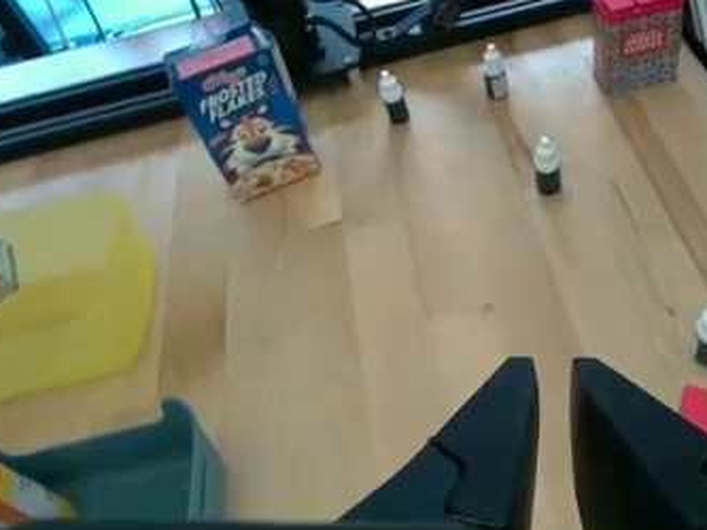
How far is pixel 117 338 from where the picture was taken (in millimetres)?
514

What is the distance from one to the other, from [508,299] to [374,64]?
314 millimetres

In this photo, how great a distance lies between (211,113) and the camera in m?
0.534

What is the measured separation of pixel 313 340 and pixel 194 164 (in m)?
0.242

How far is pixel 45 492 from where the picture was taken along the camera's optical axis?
43.1 cm

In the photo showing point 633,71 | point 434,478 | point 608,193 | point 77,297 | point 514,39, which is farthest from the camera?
point 514,39

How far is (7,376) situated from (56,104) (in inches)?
13.18

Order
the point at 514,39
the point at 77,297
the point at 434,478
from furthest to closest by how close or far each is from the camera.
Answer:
the point at 514,39 → the point at 77,297 → the point at 434,478

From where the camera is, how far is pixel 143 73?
0.734 metres

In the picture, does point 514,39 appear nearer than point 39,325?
No

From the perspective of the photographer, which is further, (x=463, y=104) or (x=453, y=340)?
(x=463, y=104)

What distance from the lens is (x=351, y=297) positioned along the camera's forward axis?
50.1cm

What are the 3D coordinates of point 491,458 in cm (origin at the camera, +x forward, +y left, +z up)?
(6.9, -1.4, -2.0)

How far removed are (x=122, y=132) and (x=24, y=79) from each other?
6.58 inches

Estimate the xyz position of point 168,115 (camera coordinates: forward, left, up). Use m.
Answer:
(0.699, 0.171, 0.143)

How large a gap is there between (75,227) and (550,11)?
0.458 meters

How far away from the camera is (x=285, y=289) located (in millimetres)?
525

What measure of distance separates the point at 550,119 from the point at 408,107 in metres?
0.131

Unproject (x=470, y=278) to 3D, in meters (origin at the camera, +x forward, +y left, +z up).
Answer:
(0.481, -0.083, -0.010)

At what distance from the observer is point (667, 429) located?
7.4 centimetres

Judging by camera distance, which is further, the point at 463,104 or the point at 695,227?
the point at 463,104

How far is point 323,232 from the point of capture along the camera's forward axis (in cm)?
55.0

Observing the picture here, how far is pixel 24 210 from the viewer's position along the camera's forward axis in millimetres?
565
